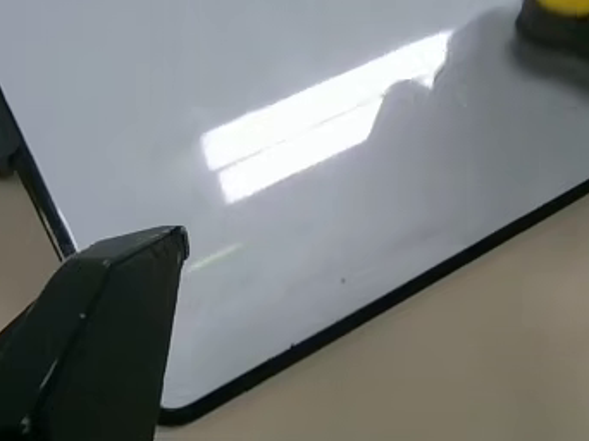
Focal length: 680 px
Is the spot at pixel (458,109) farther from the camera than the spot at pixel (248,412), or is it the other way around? spot at pixel (458,109)
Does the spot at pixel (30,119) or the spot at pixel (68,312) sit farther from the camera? spot at pixel (30,119)
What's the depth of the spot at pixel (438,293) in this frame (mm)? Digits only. 202
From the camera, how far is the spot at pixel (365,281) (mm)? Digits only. 205
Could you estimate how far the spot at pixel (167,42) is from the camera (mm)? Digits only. 209
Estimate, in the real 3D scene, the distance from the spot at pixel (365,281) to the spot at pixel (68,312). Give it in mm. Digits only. 141
